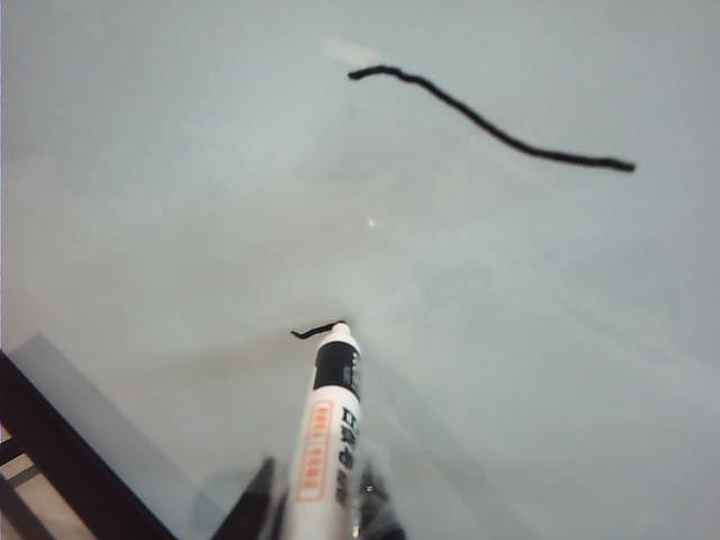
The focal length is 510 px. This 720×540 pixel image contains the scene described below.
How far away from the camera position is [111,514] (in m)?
0.401

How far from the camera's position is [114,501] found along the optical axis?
410 millimetres

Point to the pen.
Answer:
[327, 444]
